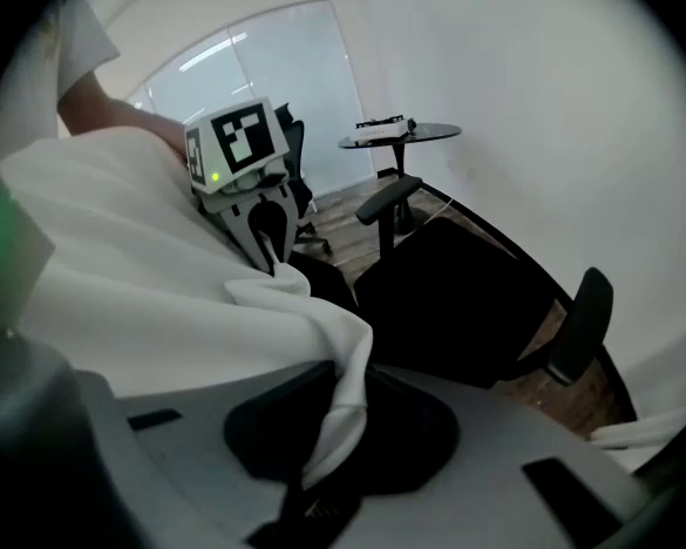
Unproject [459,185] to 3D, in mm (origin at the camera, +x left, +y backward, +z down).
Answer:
(-965, -1223, -736)

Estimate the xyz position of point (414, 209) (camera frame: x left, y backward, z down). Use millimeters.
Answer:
(-649, -1486, -592)

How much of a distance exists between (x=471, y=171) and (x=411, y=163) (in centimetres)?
84.9

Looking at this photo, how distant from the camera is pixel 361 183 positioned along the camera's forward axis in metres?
2.171

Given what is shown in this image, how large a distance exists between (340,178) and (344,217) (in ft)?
2.659

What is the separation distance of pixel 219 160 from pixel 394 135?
0.845m

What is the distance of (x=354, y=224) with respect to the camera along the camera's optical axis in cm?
157.5

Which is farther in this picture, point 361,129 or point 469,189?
point 469,189

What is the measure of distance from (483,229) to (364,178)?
161.9cm

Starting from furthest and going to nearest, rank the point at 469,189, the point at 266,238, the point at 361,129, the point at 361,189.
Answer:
the point at 361,189
the point at 469,189
the point at 361,129
the point at 266,238

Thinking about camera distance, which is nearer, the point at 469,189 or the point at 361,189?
the point at 469,189

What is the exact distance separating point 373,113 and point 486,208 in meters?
1.714

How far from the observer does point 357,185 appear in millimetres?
2153

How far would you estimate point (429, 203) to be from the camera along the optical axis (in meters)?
1.530

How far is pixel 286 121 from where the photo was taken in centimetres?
100.0

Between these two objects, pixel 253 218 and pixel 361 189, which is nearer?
pixel 253 218

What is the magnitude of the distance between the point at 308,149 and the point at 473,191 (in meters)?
1.812

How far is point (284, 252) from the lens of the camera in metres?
0.230

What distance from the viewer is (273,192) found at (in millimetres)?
199

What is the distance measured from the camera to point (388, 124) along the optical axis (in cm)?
65.9

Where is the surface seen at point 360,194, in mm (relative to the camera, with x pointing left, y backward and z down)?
(-207, -1965, -946)

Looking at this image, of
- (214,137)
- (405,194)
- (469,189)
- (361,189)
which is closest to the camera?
(214,137)

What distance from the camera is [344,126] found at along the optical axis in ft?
5.681
